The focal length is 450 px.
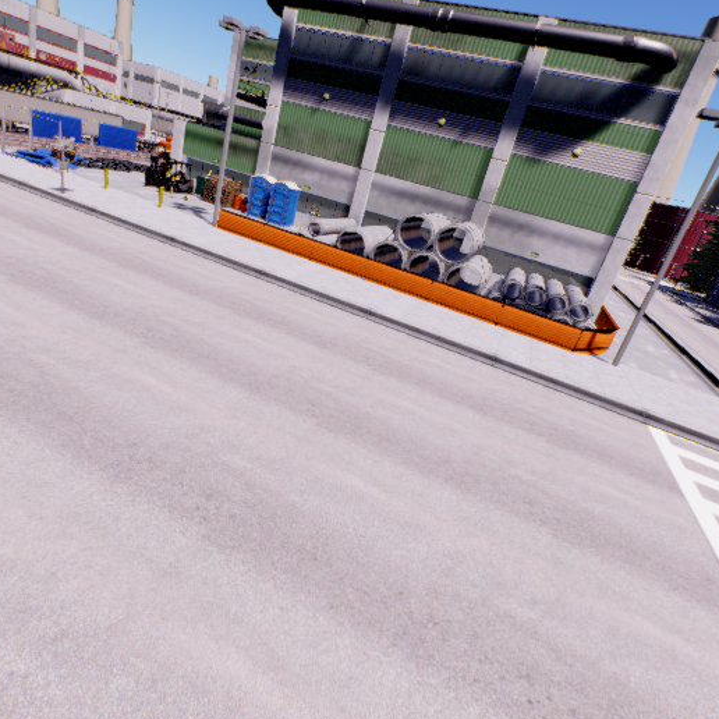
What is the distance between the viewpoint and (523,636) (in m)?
6.60

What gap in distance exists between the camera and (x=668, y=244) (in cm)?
8035

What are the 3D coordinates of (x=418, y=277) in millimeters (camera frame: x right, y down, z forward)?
(2757, -3913, 20906)

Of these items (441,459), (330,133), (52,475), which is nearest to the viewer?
(52,475)

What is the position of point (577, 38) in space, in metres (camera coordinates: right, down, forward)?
(11.09, -16.41, 21.91)

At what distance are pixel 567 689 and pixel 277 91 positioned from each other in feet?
110

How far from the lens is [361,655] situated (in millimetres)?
5691

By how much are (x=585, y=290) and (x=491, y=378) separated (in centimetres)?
1593

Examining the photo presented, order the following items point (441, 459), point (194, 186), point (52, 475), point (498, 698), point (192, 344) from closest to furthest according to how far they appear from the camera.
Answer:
point (498, 698) → point (52, 475) → point (441, 459) → point (192, 344) → point (194, 186)

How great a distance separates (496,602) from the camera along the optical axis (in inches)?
274

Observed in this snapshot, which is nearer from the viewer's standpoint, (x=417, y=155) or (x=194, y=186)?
(x=417, y=155)

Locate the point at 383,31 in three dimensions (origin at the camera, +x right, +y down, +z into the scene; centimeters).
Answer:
(150, -2045, 2624)

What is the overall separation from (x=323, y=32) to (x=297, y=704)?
3360 cm

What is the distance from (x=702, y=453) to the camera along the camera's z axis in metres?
14.1

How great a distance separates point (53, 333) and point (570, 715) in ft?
38.6

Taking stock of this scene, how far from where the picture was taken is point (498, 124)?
84.6ft

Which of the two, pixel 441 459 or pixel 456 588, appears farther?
pixel 441 459

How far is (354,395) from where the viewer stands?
37.8ft

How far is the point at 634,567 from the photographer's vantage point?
854 cm

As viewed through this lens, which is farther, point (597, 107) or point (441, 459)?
point (597, 107)

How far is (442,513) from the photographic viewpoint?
8.39m

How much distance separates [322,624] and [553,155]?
2732 centimetres

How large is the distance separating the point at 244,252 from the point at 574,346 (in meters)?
15.4
